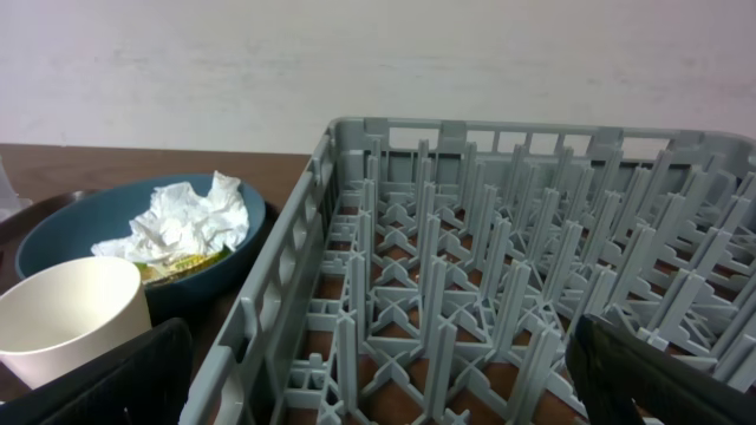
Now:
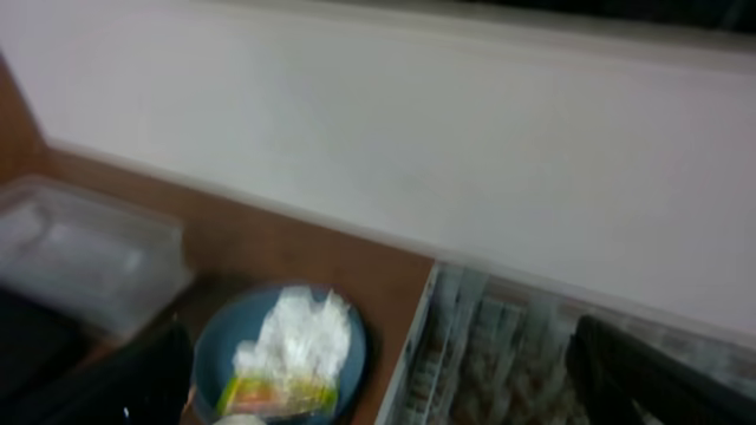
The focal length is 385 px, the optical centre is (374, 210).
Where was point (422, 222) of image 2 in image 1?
[314, 115]
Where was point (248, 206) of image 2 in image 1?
[109, 148]
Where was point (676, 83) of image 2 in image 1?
out of view
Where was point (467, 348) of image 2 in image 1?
[381, 196]
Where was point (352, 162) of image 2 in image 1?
[223, 56]
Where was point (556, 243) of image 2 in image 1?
[452, 101]
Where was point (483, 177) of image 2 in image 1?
[365, 39]
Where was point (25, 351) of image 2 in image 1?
out of view
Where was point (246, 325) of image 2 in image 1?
[107, 222]
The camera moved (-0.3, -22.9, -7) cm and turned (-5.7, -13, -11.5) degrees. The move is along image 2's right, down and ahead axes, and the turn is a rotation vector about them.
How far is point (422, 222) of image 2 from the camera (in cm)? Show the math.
Match in image 1: (314, 115)
Lens distortion: small
With the camera's turn undone = (314, 115) rotated by (5.7, 13, 11.5) degrees = (425, 72)
Shift in y = 72 − 222 = -150 px
Pixels from centre = 72 − 210 = -138 px
Depth = (focal length × move down − pixels from centre × move ahead) / shift = (385 × (-22.9) − (-138) × (-7)) / (-150) = (-8816.5 − 966) / (-150) = -9782.5 / (-150) = 65.2 cm
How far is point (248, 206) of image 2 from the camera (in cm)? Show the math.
Match in image 1: (109, 148)
Lens distortion: small
With the camera's turn undone = (109, 148) rotated by (5.7, 13, 11.5) degrees = (236, 78)
Shift in y = 78 − 206 = -128 px
Pixels from centre = 78 − 210 = -132 px
Depth = (focal length × move down − pixels from centre × move ahead) / shift = (385 × (-22.9) − (-132) × (-7)) / (-128) = (-8816.5 − 924) / (-128) = -9740.5 / (-128) = 76.1 cm
